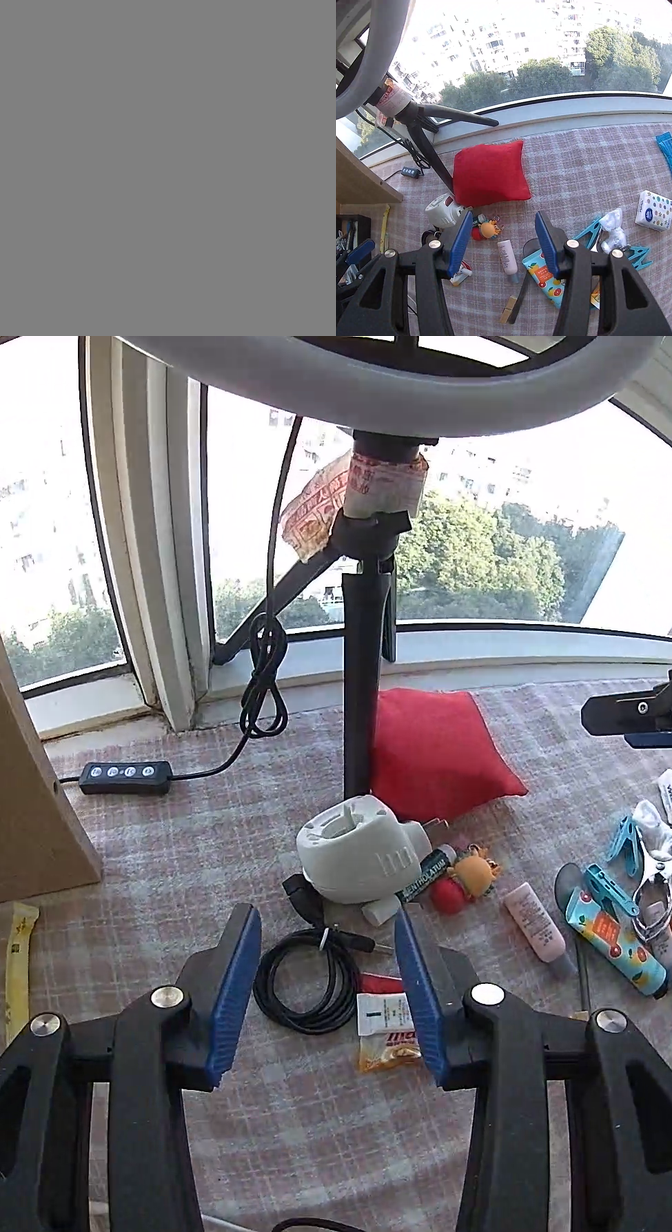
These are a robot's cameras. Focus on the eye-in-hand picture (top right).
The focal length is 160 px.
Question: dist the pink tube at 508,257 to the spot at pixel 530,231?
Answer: 2.1 inches

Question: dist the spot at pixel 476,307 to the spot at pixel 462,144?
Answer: 12.6 inches

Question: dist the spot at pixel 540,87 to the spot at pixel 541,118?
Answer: 2.4 inches

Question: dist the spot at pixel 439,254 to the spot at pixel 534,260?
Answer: 6.8 inches

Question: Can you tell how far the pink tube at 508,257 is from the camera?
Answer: 8.4 inches

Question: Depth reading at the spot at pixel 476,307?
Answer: 7.4 inches

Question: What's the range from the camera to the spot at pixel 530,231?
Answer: 8.9 inches

